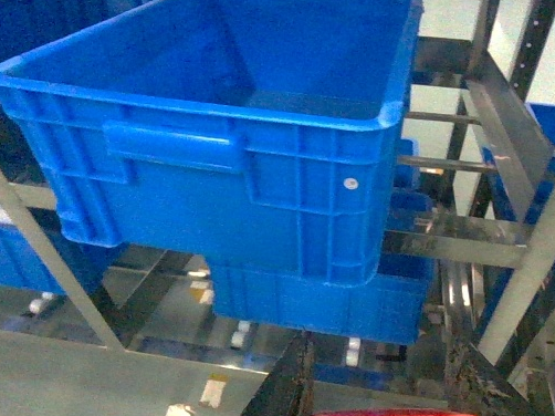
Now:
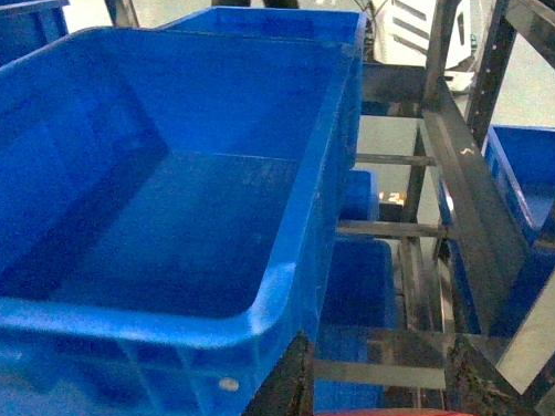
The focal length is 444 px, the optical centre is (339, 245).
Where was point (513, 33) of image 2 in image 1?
[554, 9]
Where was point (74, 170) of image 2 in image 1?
[188, 93]
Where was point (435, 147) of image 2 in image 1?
[476, 108]
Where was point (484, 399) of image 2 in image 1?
on the gripper
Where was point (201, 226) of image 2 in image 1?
hidden
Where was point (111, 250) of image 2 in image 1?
hidden
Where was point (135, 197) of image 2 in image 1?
hidden
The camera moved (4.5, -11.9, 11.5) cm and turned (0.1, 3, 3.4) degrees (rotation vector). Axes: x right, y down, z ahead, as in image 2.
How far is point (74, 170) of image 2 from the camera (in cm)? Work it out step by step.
Match in image 1: (188, 93)
Lens distortion: small
With the camera's turn undone = (188, 93) rotated by (-0.1, -3, -3.4) degrees = (153, 101)
Parallax in x = 153 - 74 = 79 px
Pixels from centre = 153 - 339 = -186 px
Depth = (focal length * move right - pixels from centre * move ahead) / parallax = (444 * 4.5 - (-186) * 11.5) / 79 = (1998 - (-2139)) / 79 = 4137 / 79 = 52.4 cm
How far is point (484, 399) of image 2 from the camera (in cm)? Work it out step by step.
Match in image 1: it moves with the camera, so can't triangulate
Depth by eye ≈ 7.6 cm
